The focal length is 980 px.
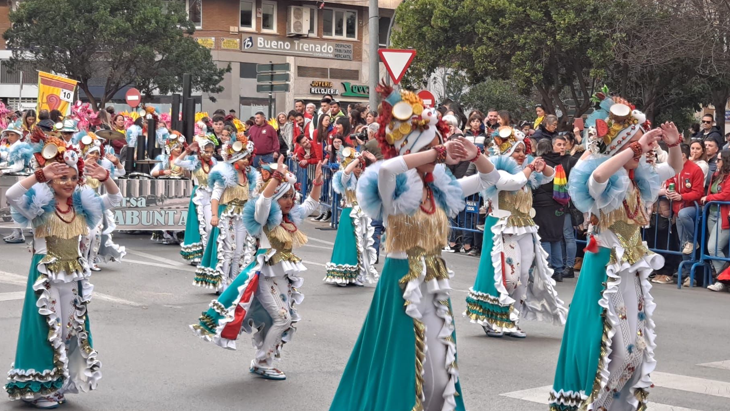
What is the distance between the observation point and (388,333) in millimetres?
5401

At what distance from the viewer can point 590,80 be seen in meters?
34.5

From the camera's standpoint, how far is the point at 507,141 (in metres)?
9.84

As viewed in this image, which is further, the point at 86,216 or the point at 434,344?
the point at 86,216

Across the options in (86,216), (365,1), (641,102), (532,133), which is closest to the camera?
(86,216)

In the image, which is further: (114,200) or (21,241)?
(21,241)

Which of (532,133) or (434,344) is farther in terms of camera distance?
(532,133)

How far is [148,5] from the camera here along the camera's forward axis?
1605 inches

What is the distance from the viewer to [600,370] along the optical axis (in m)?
5.82

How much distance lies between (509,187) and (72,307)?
3.38m

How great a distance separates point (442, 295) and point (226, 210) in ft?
22.9

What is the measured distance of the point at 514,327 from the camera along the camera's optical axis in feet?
31.4

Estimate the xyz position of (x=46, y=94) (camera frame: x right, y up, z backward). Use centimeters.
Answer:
(-622, 216, -1917)

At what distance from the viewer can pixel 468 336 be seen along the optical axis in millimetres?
9715

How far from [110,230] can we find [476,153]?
9601 millimetres

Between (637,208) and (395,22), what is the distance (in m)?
33.7

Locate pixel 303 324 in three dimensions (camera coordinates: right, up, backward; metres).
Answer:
(-0.64, -1.23, -10.15)

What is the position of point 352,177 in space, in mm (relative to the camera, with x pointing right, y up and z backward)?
(-173, 370, -13038)

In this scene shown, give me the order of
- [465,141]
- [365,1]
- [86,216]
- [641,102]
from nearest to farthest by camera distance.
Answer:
[465,141] → [86,216] → [641,102] → [365,1]

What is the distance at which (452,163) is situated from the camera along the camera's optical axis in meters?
5.34

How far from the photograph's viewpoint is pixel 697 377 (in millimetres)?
7999

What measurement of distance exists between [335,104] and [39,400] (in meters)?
14.9

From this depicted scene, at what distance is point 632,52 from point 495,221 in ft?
49.5
